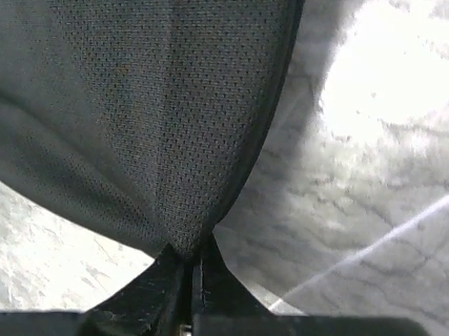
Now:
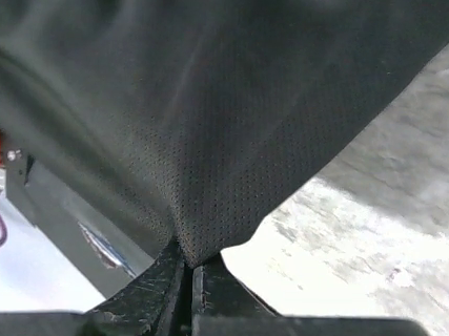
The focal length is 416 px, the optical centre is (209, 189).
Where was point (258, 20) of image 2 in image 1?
out of view
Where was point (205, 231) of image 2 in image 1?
moved
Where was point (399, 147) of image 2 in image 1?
out of view
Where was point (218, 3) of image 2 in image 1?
hidden
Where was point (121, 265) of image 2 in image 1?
out of view
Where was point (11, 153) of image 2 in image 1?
out of view
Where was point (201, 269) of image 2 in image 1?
on the gripper
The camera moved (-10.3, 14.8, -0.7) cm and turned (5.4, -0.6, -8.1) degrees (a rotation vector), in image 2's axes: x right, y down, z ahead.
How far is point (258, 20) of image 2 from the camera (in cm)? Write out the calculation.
Match in image 1: out of view, so can't triangulate
Estimated depth ≈ 18.0 cm
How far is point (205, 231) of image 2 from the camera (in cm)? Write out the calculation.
Match in image 1: it moved, so can't triangulate
Estimated depth ≈ 12.1 cm
